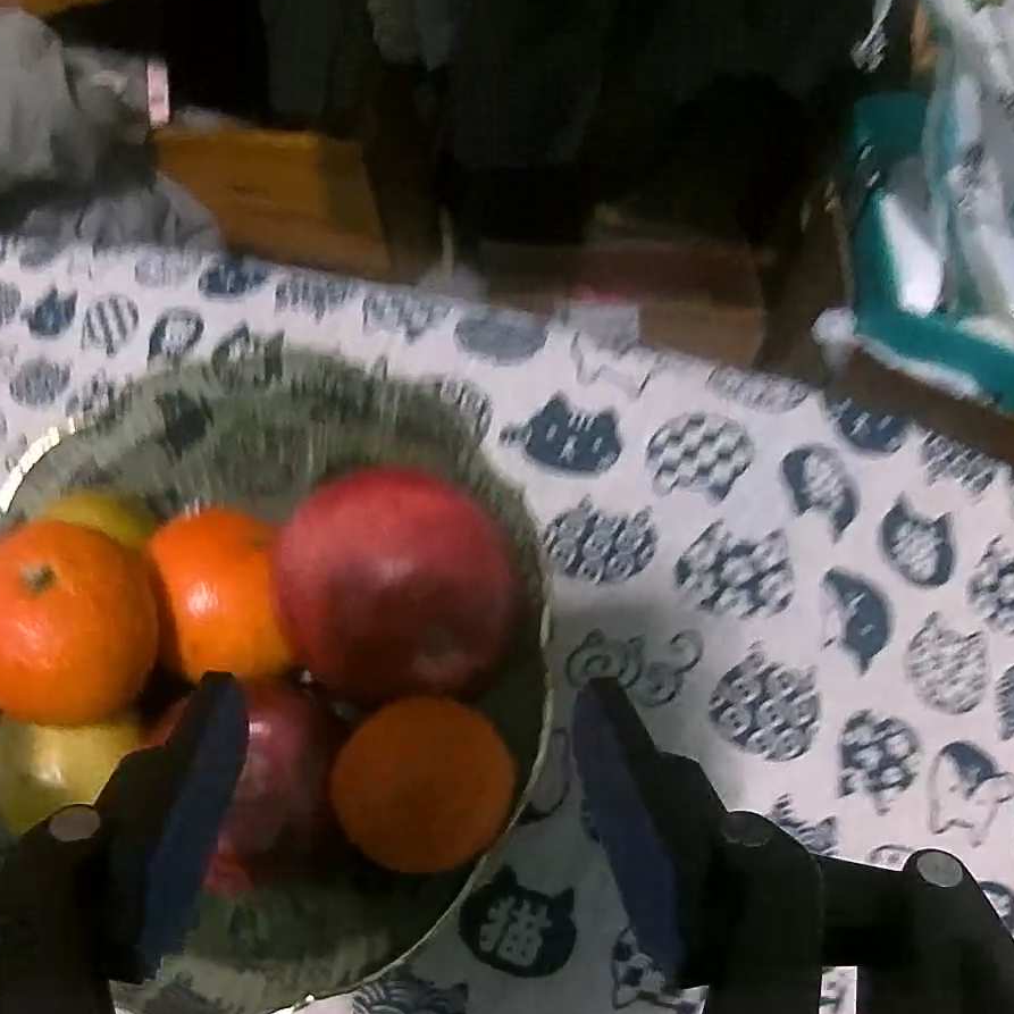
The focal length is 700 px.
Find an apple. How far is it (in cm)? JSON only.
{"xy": [394, 578], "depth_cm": 18.0}
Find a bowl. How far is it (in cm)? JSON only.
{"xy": [243, 430], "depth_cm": 30.8}
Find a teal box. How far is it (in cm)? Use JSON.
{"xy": [887, 123], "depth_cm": 37.2}
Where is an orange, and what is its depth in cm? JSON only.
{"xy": [426, 778], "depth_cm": 15.9}
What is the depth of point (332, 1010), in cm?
18.9
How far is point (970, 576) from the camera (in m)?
0.210
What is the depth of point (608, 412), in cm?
27.1
